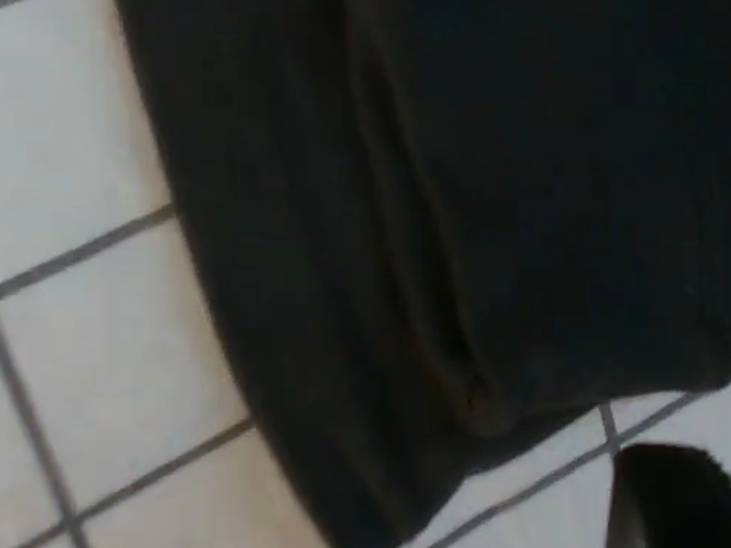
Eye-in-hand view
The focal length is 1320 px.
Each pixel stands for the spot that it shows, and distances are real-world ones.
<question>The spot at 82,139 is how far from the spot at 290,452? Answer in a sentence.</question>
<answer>The spot at 290,452 and the spot at 82,139 sit about 0.065 metres from each other.</answer>
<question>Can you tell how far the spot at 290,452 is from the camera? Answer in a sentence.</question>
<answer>The scene depth at the spot at 290,452 is 0.224 metres.</answer>
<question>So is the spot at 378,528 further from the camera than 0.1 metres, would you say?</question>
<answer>yes</answer>
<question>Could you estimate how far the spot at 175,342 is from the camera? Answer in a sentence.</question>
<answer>The image puts the spot at 175,342 at a depth of 0.211 metres.</answer>
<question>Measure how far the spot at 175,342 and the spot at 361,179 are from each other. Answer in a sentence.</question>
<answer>A string stretched from the spot at 175,342 to the spot at 361,179 would measure 0.040 metres.</answer>
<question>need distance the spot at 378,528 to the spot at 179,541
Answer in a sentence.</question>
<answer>Measured point to point, the spot at 378,528 and the spot at 179,541 are 0.036 metres apart.</answer>
